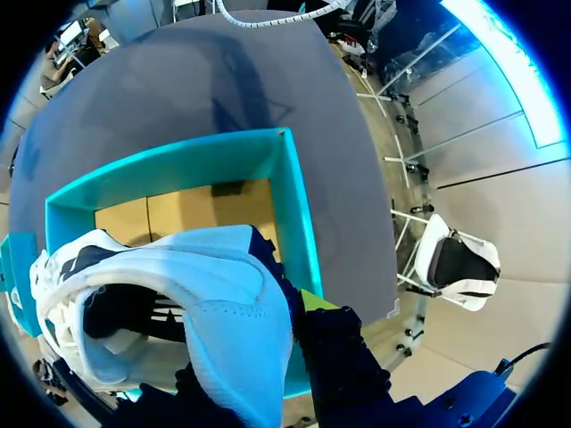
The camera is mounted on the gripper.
What distance separates the surface at (407, 309) from the camera?
126.4 centimeters.
How much farther from the viewer is the surface at (273, 237) than the surface at (285, 236)?
5.1 centimeters.
Let me know the depth of the surface at (235, 98).
30.3 centimeters.
Where along the depth axis is the surface at (262, 155), counting from the camera?
21.0 centimeters.
distance from the surface at (262, 155) to the surface at (235, 98)?
19.6 centimeters.
the depth at the surface at (310, 124)?
32.8 centimeters.
